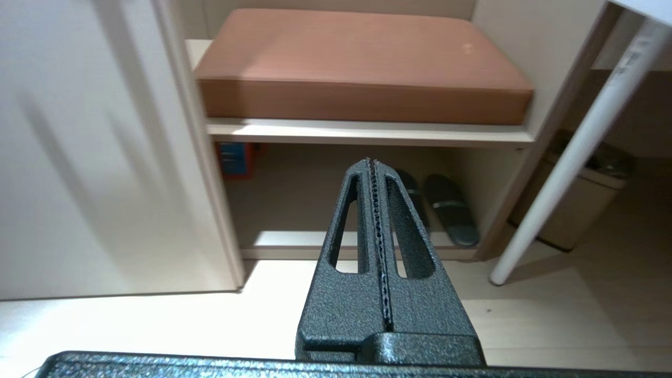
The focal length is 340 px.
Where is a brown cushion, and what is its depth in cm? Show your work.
Position in the image: (316, 64)
Endpoints: (200, 61), (518, 70)
Apparent size = √((518 - 200)² + (70 - 61)²) = 318 px
Physical size ≈ 67.7 cm
Distance from the camera = focal length × physical size / apparent size = 340 × 67.7 / 318 = 72.4 cm
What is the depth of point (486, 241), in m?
0.92
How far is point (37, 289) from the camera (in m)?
0.82
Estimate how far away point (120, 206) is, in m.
0.66
